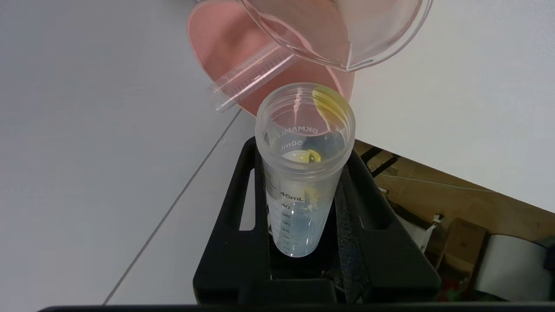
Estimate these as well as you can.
Input: Farther one, point x=160, y=219 or point x=455, y=271?
Output: Of point x=160, y=219 and point x=455, y=271, the one with the larger depth is point x=455, y=271.
Input: Measure the straight-line distance from point x=503, y=192 to point x=168, y=70. Give it in m.
Output: Going straight from point x=503, y=192 to point x=168, y=70 covers 0.406 meters.
Input: depth from camera for point x=503, y=192
Give it in m.
Output: From where the picture was taken, point x=503, y=192 is about 0.316 meters away.
Input: From the camera's point of view, is point x=539, y=106 more than 0.09 meters away? Yes or no?
Output: Yes
Input: Camera-to-point x=168, y=70 range, in m?
Output: From the viewpoint of this photo, point x=168, y=70 is 0.317 meters away.
